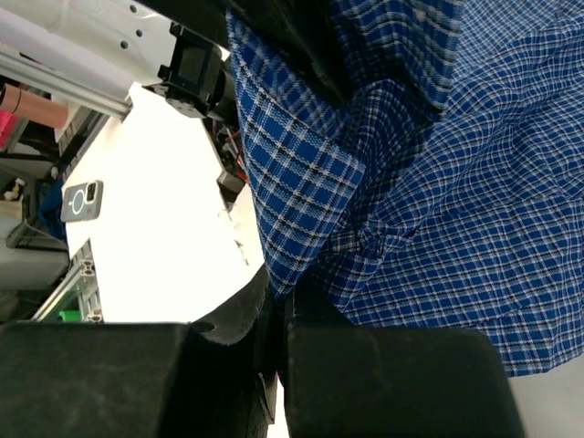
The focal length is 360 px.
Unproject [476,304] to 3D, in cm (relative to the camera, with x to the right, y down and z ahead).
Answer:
(8.1, 4.0, 16.4)

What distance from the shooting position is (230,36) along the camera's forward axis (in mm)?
93

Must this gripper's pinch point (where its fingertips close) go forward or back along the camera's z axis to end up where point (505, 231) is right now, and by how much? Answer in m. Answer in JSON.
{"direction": "forward", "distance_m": 0.027}

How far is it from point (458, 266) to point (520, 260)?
0.029 meters

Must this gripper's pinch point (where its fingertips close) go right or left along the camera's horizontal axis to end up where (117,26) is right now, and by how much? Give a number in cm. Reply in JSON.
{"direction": "left", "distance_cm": 16.6}

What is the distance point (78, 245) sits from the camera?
2.537 ft

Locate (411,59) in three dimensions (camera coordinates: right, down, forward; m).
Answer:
(0.035, -0.049, 0.111)

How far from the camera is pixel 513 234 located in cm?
17.4

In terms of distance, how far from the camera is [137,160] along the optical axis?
0.675 meters

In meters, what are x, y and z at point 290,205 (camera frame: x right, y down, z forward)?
(-0.003, -0.003, 0.097)

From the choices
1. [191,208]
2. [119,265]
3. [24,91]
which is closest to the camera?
[191,208]

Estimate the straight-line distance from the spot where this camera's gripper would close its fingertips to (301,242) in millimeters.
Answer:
51

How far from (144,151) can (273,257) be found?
64.3 centimetres

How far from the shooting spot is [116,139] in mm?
741

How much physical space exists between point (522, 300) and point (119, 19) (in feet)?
1.278

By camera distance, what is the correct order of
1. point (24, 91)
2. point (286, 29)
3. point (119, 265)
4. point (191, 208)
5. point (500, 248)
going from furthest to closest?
point (24, 91) → point (119, 265) → point (191, 208) → point (500, 248) → point (286, 29)

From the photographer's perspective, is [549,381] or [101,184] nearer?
[549,381]

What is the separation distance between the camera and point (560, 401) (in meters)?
0.257

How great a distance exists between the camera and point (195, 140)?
573 millimetres

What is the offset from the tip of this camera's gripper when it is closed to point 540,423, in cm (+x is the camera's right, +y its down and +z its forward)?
(18.3, 13.4, 11.2)

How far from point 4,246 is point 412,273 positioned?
2824 millimetres

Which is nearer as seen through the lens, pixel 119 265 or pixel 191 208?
pixel 191 208

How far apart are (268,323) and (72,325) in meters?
0.050

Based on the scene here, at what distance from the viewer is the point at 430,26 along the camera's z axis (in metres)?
0.097

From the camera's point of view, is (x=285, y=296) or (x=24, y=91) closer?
(x=285, y=296)

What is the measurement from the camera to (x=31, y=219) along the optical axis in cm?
219.9

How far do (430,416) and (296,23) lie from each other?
0.319ft
